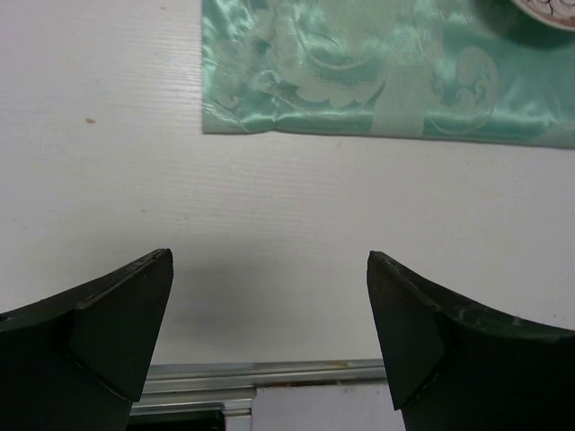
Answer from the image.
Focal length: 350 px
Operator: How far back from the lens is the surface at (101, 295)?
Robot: 3.7 in
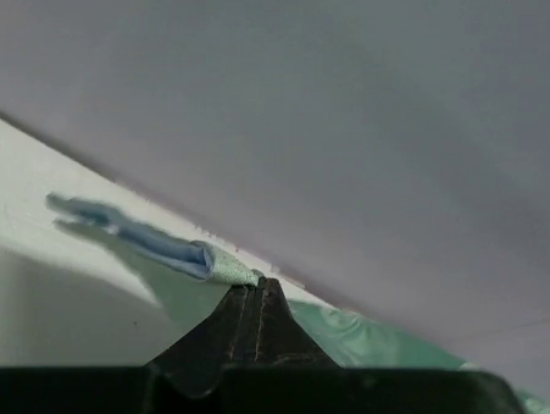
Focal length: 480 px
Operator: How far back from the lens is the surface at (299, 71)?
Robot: 18.7 in
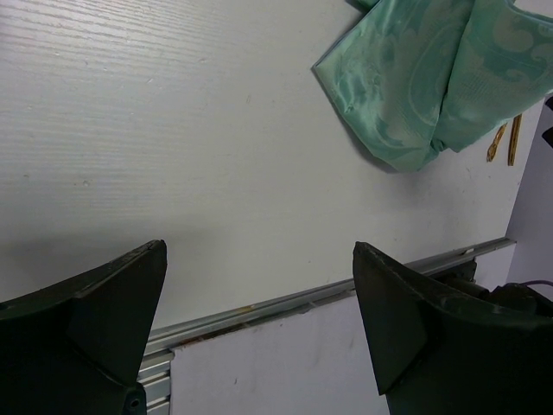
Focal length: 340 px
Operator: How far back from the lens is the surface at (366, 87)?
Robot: 13.5 in
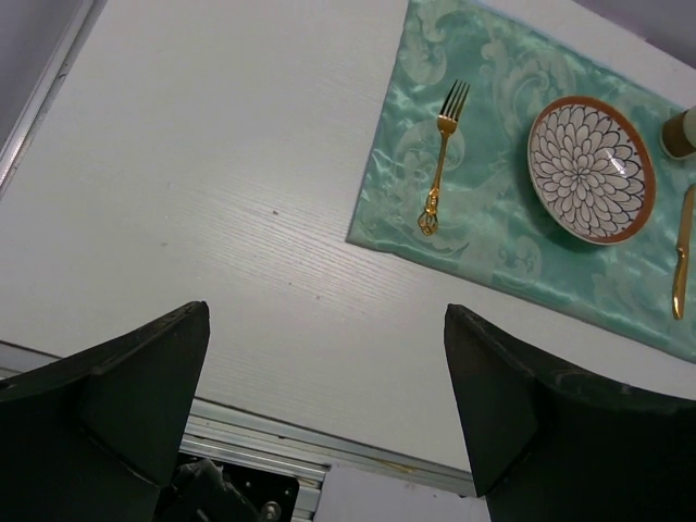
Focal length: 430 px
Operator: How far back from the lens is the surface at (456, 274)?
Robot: 20.3 in
